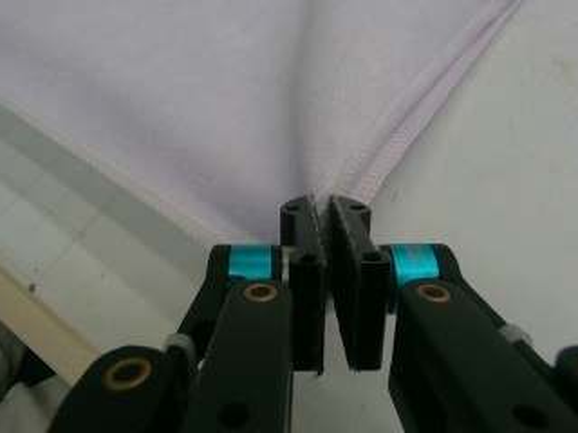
The point at x=358, y=307 is at a depth of 7.7 centimetres.
The point at x=300, y=240 has a depth from the camera of 8.5 centimetres.
Relative to the camera, the point at x=83, y=100 sits at a depth of 18.1 centimetres.
Relative to the camera, the point at x=380, y=91 sits at a depth of 16.1 centimetres.
